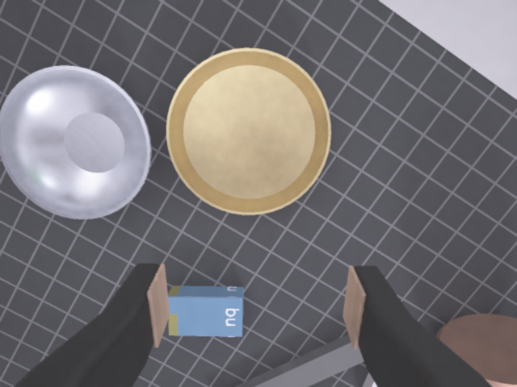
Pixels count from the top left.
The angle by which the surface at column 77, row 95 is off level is 33°.
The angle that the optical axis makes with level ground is 77°.
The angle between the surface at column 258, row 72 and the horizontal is 0°.
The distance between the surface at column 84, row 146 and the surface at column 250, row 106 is 133 mm.
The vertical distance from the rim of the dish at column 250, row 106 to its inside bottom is 15 mm.
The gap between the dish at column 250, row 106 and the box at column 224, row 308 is 71 mm.
